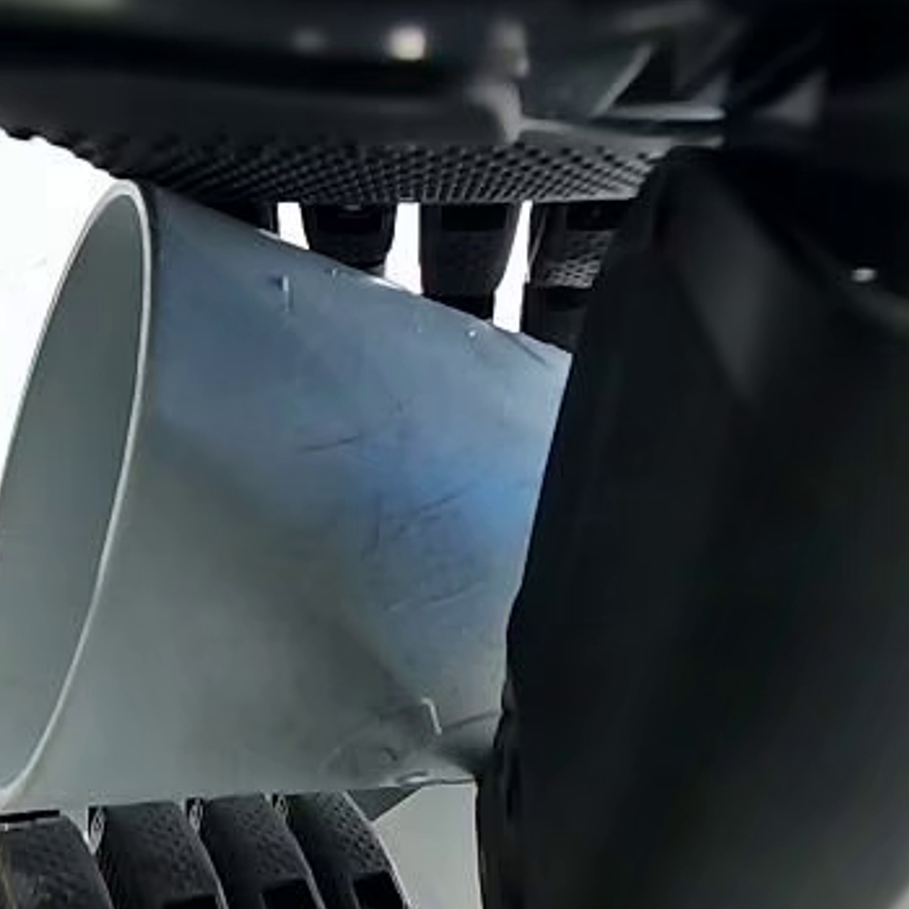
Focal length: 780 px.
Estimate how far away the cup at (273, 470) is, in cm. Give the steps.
Physical size ≈ 6.3 cm
Edges: (207, 796), (318, 256)
Size in pixels = √((318 - 207)² + (796 - 256)²) = 551 px
Distance from the camera = focal length · physical size / size in pixels = 780 · 6.3 / 551 = 8.9 cm
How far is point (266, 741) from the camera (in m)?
0.086
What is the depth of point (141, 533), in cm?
7.6
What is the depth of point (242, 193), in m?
0.091
